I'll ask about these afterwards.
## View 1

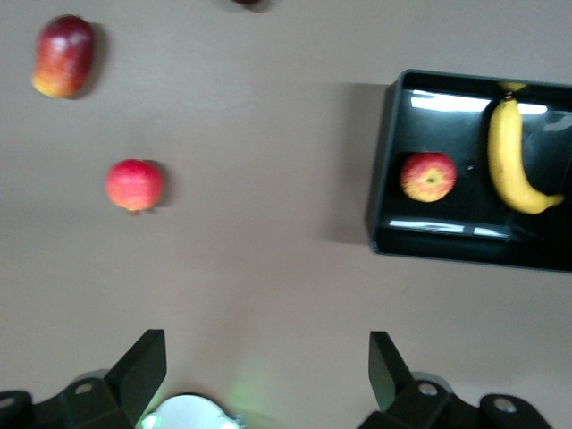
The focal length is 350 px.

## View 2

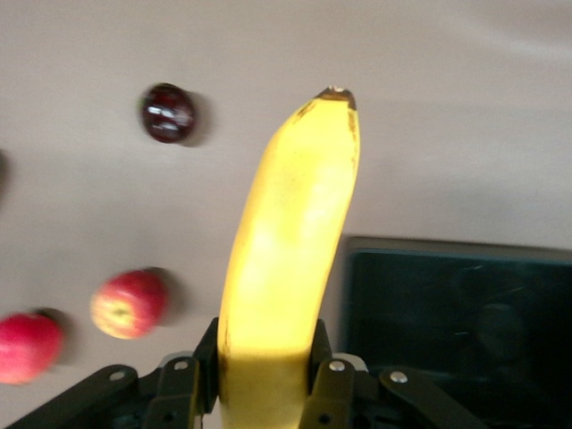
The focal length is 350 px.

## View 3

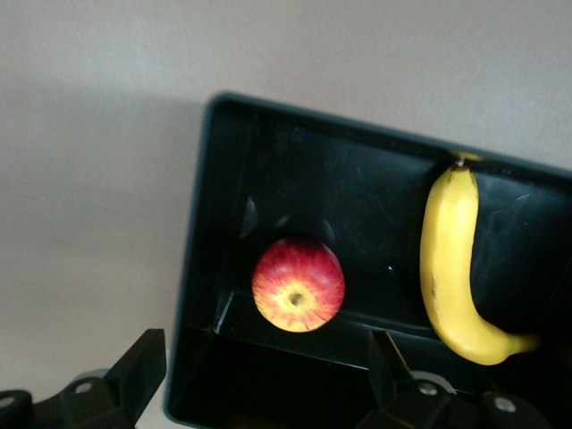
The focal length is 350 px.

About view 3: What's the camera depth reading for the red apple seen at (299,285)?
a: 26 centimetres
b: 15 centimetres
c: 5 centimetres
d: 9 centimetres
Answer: a
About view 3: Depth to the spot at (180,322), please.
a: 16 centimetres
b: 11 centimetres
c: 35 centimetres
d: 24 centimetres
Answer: d
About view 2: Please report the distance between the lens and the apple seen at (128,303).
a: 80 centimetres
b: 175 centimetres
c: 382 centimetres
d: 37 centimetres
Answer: d
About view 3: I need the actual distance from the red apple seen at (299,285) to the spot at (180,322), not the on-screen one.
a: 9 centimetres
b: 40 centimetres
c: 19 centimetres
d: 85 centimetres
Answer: a
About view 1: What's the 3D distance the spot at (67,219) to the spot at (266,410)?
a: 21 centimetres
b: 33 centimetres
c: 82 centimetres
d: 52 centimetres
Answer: d
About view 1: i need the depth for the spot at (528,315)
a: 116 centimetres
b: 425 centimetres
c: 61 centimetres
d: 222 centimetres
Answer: c
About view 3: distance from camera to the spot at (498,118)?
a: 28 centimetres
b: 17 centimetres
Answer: a
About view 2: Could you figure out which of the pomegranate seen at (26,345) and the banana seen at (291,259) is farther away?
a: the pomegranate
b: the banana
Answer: a
